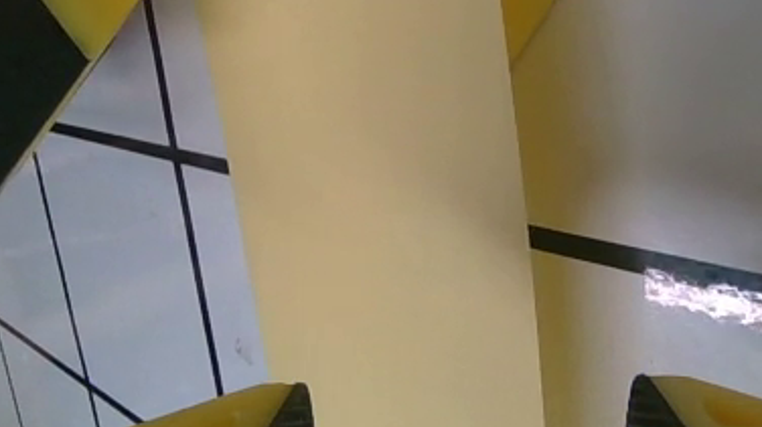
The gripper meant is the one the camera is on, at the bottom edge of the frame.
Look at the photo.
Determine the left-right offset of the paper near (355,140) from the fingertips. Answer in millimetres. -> 20 mm to the left.
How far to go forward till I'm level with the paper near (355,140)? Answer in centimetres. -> 6.3 cm.
